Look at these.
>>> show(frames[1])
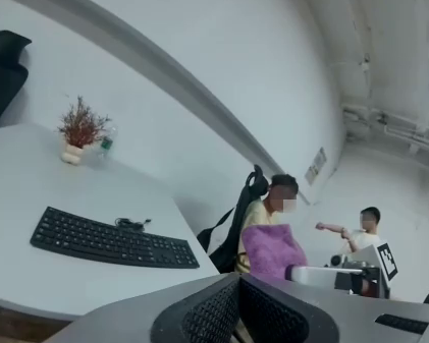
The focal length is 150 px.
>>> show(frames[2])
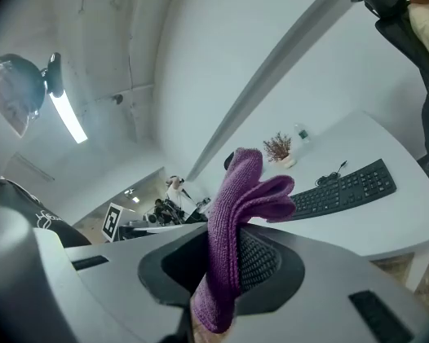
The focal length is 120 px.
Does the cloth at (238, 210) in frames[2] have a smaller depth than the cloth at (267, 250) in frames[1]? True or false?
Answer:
true
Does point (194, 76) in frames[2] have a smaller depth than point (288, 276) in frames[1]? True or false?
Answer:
false
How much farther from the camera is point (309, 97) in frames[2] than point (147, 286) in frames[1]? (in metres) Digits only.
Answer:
0.44
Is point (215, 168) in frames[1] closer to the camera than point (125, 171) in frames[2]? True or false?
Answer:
true
